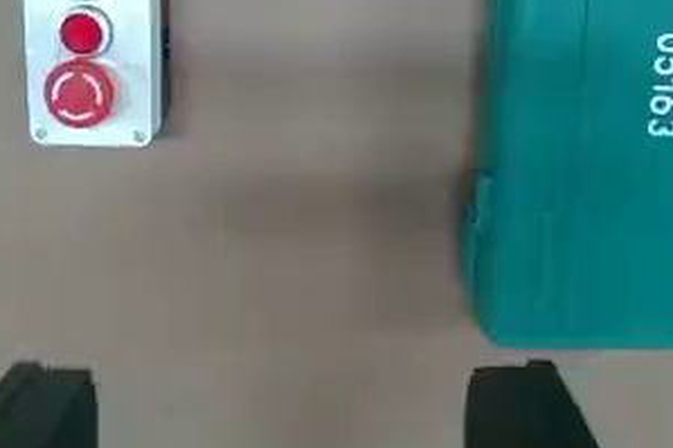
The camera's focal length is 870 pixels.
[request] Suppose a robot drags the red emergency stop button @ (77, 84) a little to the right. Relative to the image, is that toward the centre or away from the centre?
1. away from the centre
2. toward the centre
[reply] 2.
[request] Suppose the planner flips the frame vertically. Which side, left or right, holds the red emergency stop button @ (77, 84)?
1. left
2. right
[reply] 1.
